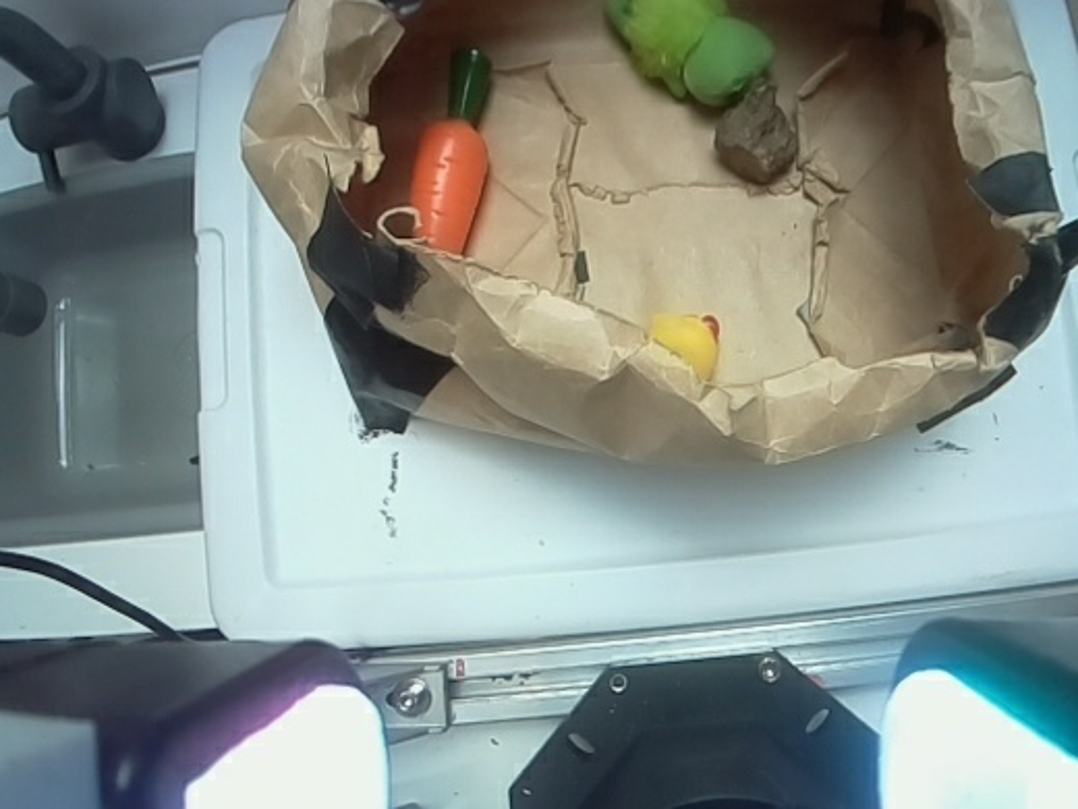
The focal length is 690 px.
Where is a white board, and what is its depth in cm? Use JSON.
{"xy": [670, 523], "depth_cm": 29.4}
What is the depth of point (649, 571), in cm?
29.3
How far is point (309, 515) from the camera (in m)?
0.299
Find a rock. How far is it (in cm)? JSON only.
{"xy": [757, 137], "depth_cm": 28.4}
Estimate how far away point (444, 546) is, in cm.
29.6
